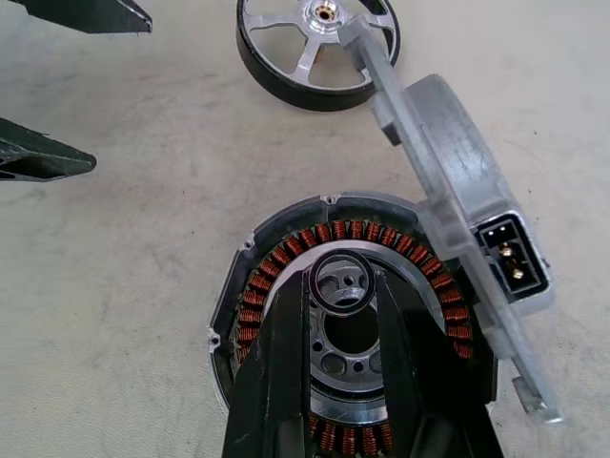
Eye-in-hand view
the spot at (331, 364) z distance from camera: 12 cm
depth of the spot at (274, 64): 20 cm
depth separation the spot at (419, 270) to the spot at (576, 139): 5 cm
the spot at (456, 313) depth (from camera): 12 cm
